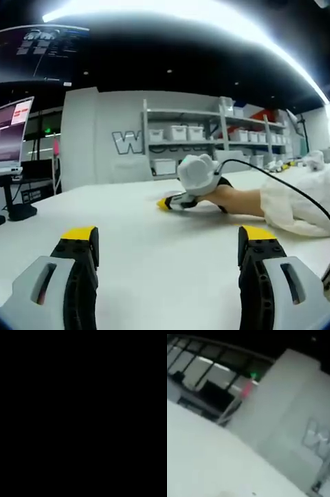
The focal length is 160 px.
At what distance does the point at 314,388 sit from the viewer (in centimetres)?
261.8

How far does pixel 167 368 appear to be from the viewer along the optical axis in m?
4.530

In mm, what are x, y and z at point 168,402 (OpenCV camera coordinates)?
(-294, -56, 530)

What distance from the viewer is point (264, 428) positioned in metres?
2.625

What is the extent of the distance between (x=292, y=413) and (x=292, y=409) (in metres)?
0.066

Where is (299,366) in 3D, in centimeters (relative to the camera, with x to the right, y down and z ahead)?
(95.8, -94.4, 275.8)

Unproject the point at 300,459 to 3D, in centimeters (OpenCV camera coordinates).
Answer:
(85.2, 68.3, 234.1)

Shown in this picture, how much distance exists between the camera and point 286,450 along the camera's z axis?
2455 millimetres

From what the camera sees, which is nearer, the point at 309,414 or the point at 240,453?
the point at 240,453

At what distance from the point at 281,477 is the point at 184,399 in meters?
1.724

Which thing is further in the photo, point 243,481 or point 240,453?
point 240,453

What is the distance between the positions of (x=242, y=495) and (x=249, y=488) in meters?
0.057

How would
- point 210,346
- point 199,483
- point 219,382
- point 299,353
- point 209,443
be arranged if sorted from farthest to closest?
point 210,346
point 219,382
point 299,353
point 209,443
point 199,483

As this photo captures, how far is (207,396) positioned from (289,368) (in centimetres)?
169.6

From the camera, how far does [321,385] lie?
2595mm

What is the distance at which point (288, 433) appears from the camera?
2533mm

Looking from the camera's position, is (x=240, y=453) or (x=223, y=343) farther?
(x=223, y=343)

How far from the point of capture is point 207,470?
0.826 feet

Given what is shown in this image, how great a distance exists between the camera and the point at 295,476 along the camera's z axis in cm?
227.5

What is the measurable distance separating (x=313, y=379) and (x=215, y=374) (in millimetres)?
2439

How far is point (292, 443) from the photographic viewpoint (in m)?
2.461

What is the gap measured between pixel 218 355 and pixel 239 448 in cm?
399.0

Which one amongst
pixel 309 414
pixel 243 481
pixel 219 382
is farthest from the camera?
pixel 219 382
